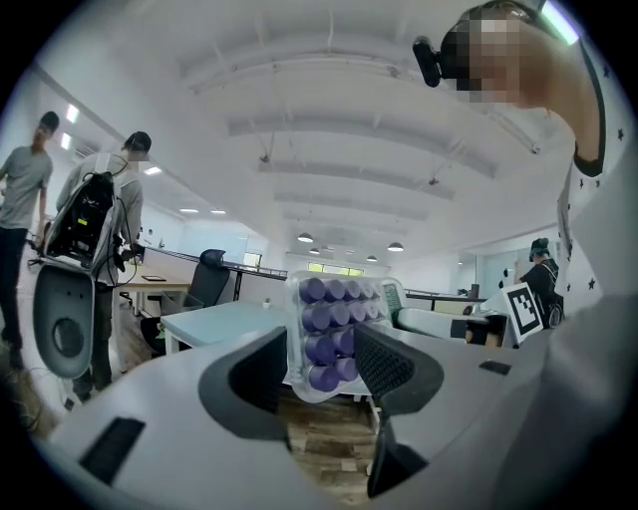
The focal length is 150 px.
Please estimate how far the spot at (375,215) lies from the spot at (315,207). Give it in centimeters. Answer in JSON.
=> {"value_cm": 205.6}
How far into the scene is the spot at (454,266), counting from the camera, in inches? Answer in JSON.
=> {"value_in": 132.5}
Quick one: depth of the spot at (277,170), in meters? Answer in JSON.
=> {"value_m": 3.527}
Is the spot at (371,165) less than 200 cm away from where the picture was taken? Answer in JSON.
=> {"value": false}
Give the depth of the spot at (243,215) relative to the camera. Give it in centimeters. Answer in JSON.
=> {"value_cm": 359.7}
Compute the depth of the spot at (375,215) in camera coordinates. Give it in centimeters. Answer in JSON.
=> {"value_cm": 488.1}
